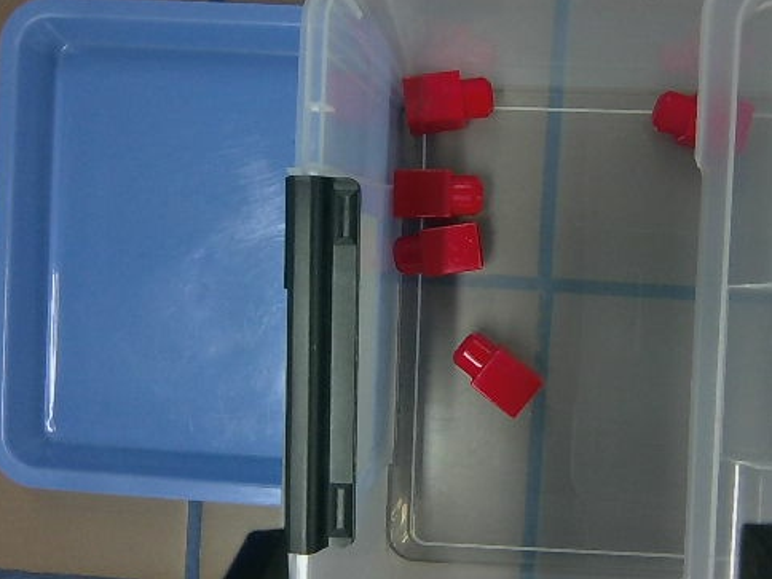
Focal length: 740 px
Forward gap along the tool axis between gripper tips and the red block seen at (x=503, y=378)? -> I'd say 12.3 in.
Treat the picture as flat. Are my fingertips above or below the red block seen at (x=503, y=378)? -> In the picture, the fingertips are below the red block seen at (x=503, y=378).
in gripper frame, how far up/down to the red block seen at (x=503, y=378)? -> You'd move 1.7 in down.
